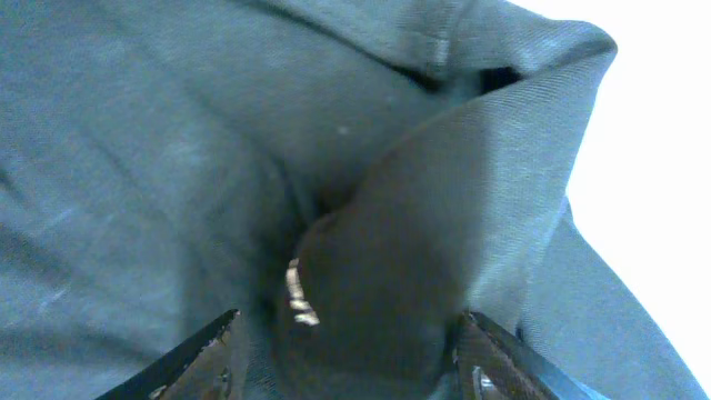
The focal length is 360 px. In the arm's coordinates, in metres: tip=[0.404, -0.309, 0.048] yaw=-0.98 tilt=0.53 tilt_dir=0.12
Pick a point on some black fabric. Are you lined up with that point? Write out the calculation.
Black fabric: pixel (216, 121)
Spot straight below the gripper: (334, 308)
Gap right in the image: about -0.040 m
Gap up in the image: about 0.066 m
Image right, in the arm's axes = (cos(yaw), sin(yaw)) = (cos(-0.98), sin(-0.98)) = (0.557, -0.830)
Image up, in the arm's axes = (-sin(yaw), cos(yaw)) = (0.830, 0.557)
Move = gap right * image right + gap up * image up = -0.040 * (0.557, -0.830) + 0.066 * (0.830, 0.557) = (0.033, 0.070) m
Goal = tip + move = (0.404, -0.309) + (0.033, 0.070) = (0.437, -0.239) m
Distance to move = sqrt(0.033^2 + 0.070^2) = 0.077 m
Lined up (within 0.02 m)? 0.077 >= 0.02, so no
